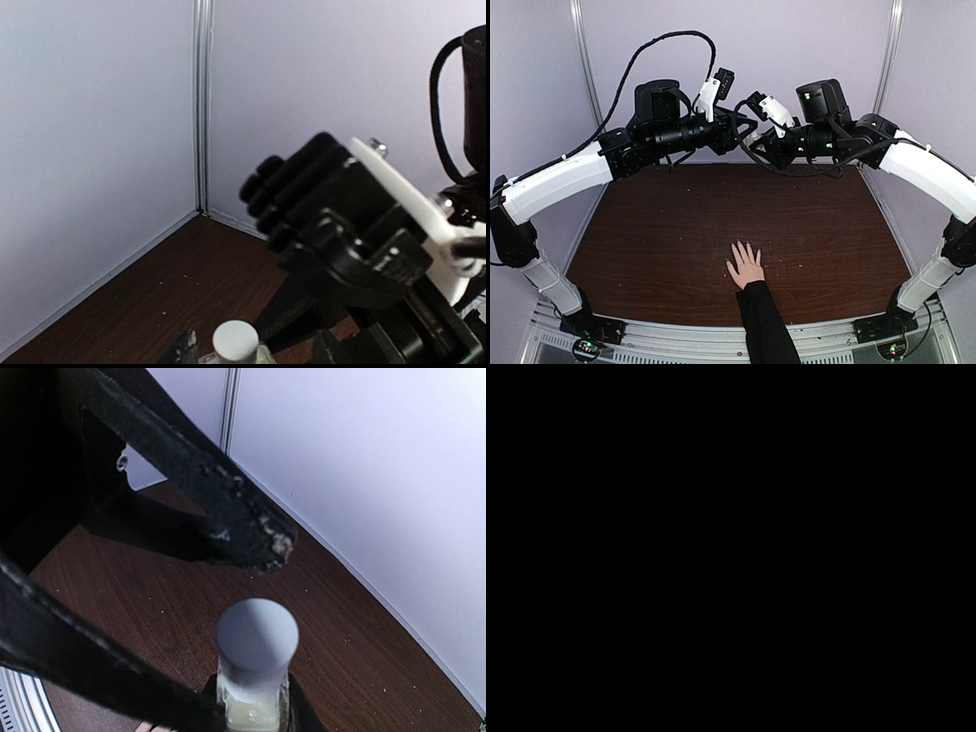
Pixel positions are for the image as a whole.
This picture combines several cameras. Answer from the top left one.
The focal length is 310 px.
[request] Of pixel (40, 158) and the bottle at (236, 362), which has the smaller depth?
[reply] Pretty sure it's the bottle at (236, 362).
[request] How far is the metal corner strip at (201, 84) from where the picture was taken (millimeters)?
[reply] 766 millimeters, roughly.
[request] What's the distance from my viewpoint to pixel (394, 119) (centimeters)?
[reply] It's 55.9 centimeters away.
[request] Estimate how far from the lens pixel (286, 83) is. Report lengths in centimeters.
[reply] 66.0 centimeters, roughly.
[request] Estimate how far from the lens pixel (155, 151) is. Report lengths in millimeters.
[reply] Estimated at 719 millimeters.
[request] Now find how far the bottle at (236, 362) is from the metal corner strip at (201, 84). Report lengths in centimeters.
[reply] roughly 75.0 centimeters
